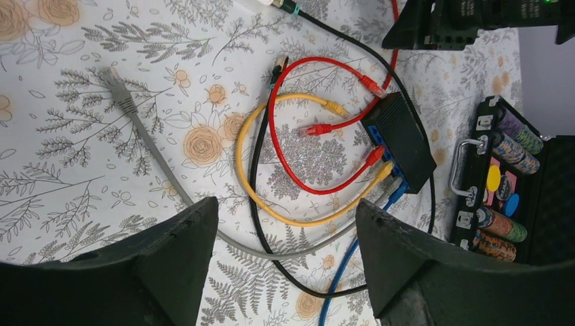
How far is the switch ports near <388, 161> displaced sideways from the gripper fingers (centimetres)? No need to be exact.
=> Close to 14 centimeters right.
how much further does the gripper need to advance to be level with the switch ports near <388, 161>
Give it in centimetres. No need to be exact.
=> About 19 centimeters, forward only.
